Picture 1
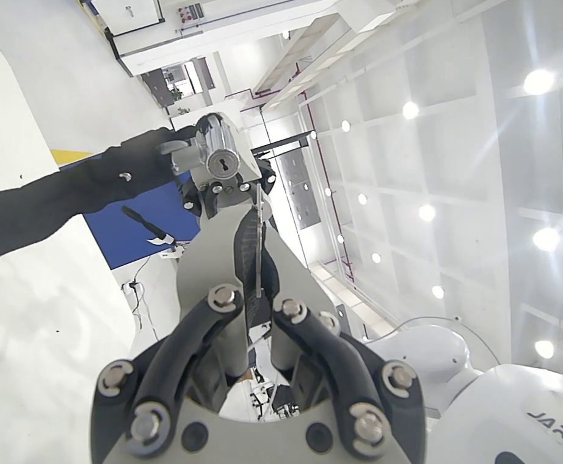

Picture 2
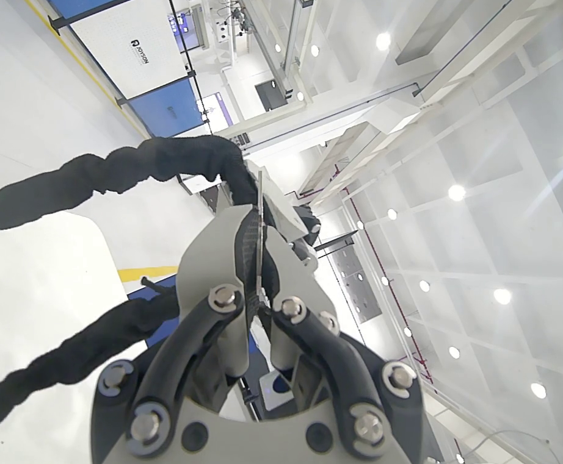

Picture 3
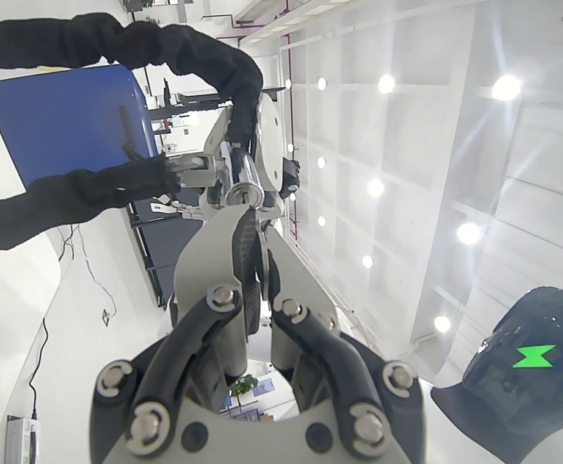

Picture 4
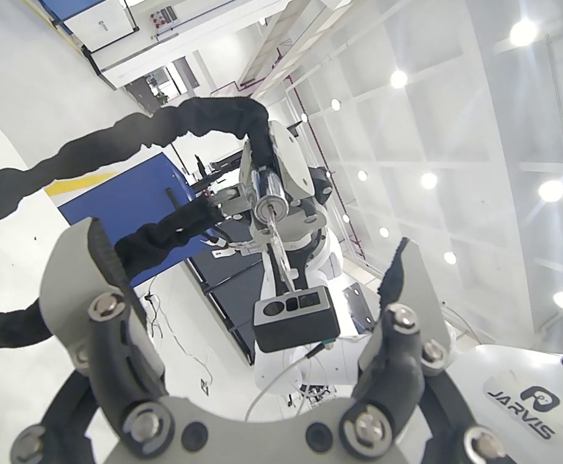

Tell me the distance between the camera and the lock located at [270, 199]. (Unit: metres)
Roughly 0.18 m.
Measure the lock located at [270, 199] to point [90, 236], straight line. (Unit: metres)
Roughly 0.10 m.
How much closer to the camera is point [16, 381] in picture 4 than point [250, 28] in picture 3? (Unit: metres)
5.25 m.
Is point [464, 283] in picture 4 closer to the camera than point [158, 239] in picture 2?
No.
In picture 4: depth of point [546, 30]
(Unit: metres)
Roughly 2.52 m.
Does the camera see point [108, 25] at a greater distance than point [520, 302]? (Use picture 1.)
Yes.
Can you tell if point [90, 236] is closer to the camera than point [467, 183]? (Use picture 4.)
Yes.
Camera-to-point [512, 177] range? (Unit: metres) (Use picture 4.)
Roughly 3.51 m.
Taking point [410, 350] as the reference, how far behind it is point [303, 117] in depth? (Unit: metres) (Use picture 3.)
Roughly 1.26 m.
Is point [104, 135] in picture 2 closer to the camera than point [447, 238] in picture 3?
Yes.
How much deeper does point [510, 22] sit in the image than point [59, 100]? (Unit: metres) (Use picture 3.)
Roughly 1.71 m.
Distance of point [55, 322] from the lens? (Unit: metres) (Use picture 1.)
Roughly 0.36 m.
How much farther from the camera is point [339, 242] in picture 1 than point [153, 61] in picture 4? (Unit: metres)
1.96 m.
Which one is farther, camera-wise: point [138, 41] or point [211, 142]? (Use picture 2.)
Point [138, 41].
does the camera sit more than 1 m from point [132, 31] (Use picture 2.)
Yes.
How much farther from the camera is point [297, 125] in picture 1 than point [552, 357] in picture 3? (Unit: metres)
5.90 m.
